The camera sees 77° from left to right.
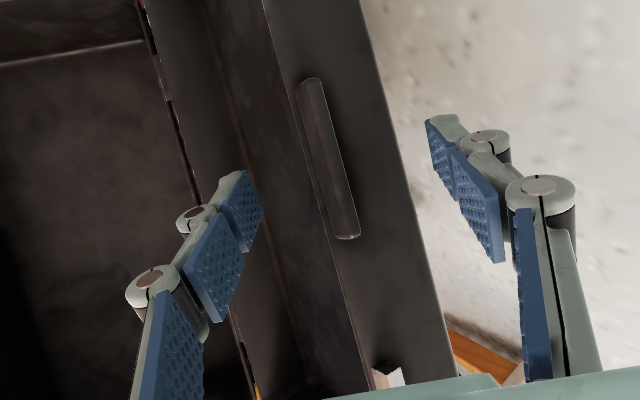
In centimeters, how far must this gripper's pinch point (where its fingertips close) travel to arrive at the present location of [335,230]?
2.0

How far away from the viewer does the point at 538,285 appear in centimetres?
7.6

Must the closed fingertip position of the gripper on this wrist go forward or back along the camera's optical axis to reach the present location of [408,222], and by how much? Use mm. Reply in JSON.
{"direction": "forward", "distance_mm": 30}

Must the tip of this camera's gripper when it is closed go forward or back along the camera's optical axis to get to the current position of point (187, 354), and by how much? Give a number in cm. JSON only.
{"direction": "back", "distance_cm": 6.3}

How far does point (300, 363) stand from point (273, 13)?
319mm

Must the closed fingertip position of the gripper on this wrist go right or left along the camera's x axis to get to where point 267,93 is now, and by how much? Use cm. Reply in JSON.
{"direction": "left", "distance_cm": 4.8}

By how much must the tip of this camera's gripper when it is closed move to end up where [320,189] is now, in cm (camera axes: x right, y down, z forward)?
(-0.8, 0.1, 0.7)

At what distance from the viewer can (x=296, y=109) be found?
0.17 metres

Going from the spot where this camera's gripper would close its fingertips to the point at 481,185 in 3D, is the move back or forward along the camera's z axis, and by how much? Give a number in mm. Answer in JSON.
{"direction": "back", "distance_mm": 57}

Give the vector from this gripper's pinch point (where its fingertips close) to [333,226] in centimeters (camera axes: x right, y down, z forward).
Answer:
(-0.2, 1.8, 0.7)

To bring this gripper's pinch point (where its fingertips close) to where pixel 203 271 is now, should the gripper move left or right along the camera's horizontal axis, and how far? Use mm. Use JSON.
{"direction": "left", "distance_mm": 45}

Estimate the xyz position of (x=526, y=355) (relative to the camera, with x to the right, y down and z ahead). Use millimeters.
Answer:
(35, 26, 68)

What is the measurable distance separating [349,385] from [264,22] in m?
0.28

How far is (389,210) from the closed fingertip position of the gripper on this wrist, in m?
0.04

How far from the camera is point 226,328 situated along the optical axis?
0.48m

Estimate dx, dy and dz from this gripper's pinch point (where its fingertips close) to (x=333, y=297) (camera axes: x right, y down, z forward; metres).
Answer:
(0.002, 0.080, 0.134)

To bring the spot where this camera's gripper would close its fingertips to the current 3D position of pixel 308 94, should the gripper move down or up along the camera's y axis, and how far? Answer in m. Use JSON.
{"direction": "up", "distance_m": 0.037}

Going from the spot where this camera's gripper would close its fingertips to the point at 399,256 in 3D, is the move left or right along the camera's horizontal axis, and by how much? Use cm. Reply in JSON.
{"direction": "right", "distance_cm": 3.0}

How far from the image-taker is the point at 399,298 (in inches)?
7.62

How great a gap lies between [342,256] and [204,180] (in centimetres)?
21.3
